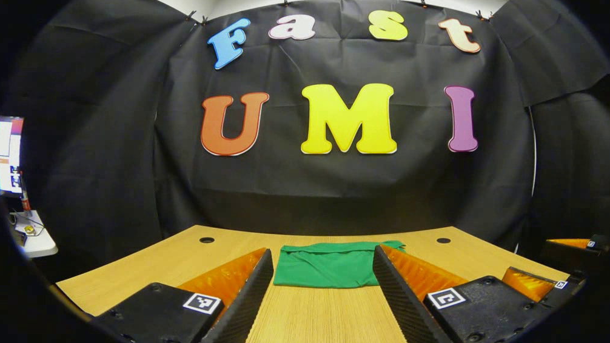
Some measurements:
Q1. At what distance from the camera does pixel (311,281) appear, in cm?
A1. Depth: 37.8 cm.

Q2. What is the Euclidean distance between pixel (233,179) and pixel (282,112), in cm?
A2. Just about 33.2 cm.

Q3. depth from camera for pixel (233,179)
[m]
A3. Roughly 0.690 m from the viewpoint.

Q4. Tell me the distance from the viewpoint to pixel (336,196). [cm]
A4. It's about 65.1 cm away.

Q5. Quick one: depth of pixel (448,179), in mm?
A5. Approximately 609 mm.

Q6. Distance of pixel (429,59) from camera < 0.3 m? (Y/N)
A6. N

